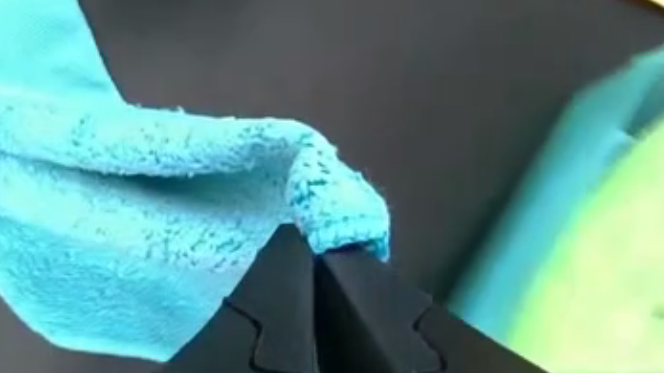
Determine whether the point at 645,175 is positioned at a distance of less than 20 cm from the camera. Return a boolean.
False
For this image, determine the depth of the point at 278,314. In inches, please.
~2.8 in.
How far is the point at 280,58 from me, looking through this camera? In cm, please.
~32.9 cm.
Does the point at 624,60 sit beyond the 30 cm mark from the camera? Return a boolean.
True
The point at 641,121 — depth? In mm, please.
~348 mm.
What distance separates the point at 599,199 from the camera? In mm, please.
~325 mm.
